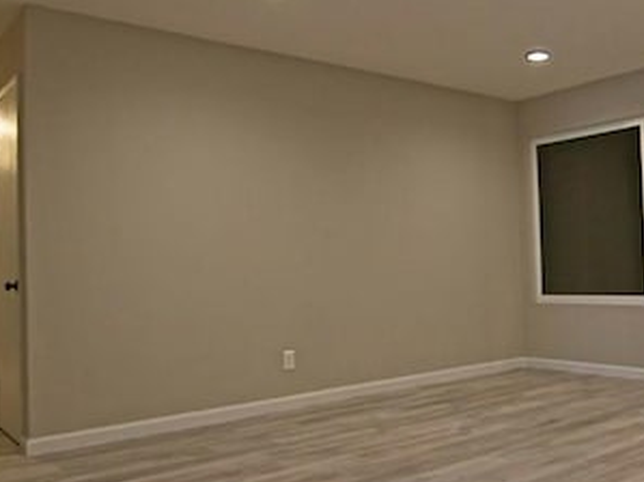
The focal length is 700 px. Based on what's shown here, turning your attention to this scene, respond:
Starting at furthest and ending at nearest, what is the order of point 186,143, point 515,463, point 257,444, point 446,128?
point 446,128, point 186,143, point 257,444, point 515,463

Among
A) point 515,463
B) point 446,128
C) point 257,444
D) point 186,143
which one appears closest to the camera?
point 515,463

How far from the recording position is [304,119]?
5.23 meters

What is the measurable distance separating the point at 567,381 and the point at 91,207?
3.62m

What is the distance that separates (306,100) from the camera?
5.25 meters

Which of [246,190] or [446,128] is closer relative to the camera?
[246,190]

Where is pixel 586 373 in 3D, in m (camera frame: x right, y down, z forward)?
(2.24, 1.13, 5.63)

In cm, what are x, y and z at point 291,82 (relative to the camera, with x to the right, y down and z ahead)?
(-19, -113, 519)

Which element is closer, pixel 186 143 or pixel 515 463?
pixel 515 463

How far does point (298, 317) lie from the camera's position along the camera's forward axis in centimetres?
511

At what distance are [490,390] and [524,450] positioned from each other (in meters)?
1.78

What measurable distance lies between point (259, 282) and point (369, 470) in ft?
6.35

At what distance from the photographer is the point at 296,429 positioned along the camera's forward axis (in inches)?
171

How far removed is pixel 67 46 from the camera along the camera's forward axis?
4.43 m

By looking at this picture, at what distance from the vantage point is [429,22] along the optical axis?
4341mm

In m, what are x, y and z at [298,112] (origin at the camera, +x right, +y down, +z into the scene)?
(-0.15, -0.92, 5.20)

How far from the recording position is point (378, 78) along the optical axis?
5592 millimetres

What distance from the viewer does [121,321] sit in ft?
14.8

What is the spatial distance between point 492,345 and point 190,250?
9.21 ft

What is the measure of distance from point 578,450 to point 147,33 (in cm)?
357

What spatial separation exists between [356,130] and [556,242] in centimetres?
216

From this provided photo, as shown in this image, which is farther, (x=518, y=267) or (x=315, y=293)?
(x=518, y=267)

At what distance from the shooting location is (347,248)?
536cm
